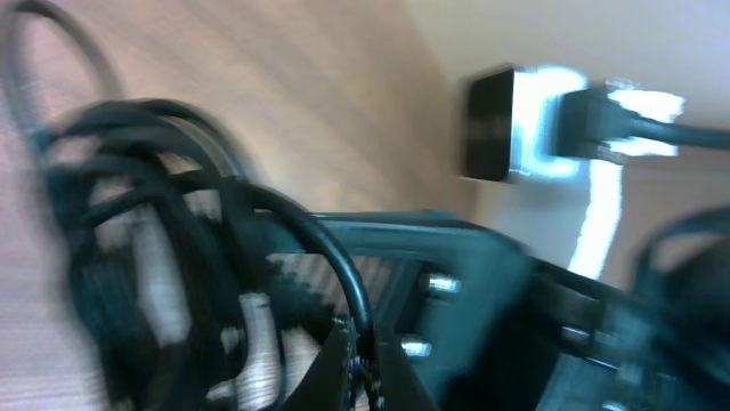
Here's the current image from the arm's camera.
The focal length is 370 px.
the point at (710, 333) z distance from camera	5.0 inches
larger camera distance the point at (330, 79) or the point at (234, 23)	the point at (330, 79)
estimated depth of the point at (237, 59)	13.0 inches
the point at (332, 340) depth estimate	3.1 inches
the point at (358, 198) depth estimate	20.3 inches
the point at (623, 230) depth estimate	32.0 inches
